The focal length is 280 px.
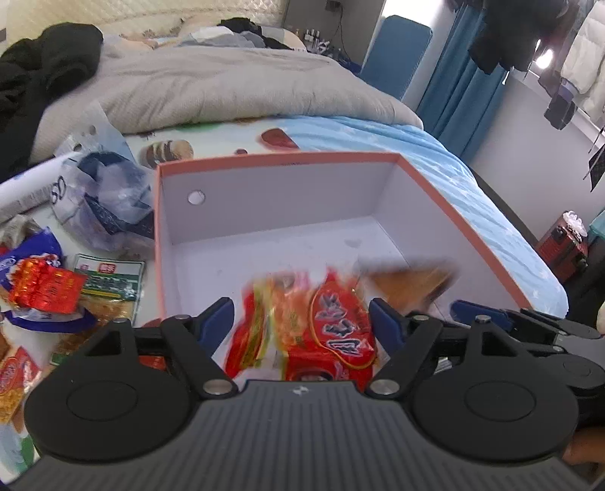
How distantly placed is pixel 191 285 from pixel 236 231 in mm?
91

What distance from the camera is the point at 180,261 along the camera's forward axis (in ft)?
1.008

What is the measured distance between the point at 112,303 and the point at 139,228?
8.8cm

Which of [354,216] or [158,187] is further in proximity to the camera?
[354,216]

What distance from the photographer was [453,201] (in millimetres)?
534

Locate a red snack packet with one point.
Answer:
(302, 332)

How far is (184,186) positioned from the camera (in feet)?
0.886

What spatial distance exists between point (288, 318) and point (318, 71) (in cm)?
80.8

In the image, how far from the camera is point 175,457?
0.118 ft

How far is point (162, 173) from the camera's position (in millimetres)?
246

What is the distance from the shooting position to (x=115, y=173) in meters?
0.262

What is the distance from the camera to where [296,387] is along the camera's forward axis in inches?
2.38

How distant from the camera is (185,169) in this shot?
0.845 feet

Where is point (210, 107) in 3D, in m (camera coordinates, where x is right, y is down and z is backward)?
(-0.185, -0.262, -0.506)

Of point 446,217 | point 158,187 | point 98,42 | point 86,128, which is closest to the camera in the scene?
point 158,187

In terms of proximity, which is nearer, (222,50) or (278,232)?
(278,232)

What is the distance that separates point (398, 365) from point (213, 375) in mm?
49

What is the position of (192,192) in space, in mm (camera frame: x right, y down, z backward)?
(-116, -47, -281)
